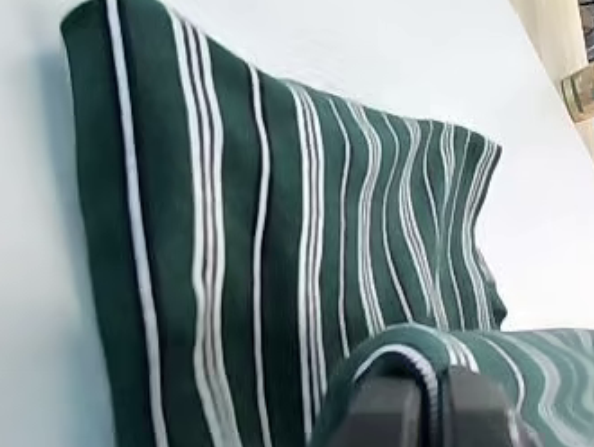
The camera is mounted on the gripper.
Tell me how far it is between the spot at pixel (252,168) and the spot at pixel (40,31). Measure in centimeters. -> Just about 6.0 cm.
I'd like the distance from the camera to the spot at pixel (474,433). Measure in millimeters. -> Estimated at 65 mm.
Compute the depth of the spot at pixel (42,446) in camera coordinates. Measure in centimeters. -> Depth: 12.8 cm.
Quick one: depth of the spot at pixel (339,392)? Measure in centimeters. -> Its depth is about 9.0 cm.
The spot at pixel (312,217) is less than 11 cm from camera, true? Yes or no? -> No
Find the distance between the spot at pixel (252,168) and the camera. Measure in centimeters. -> Approximately 18.2 cm.
